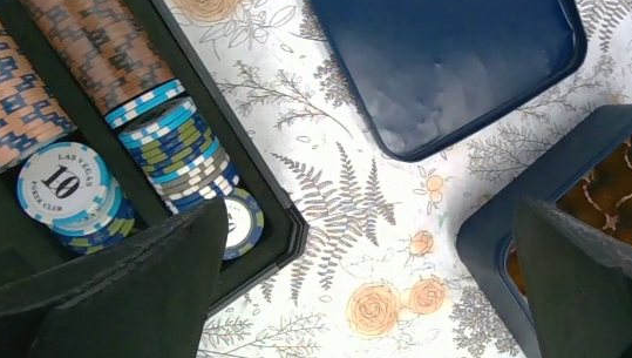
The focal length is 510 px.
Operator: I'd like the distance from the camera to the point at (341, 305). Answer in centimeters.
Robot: 35.2 centimeters
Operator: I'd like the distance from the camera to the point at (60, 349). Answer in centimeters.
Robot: 7.7 centimeters
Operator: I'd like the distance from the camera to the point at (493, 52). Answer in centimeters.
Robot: 35.4 centimeters
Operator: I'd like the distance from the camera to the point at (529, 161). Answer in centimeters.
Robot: 37.1 centimeters
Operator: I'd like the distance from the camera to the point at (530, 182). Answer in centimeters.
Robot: 34.9 centimeters
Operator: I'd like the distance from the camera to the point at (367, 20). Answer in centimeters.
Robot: 33.4 centimeters
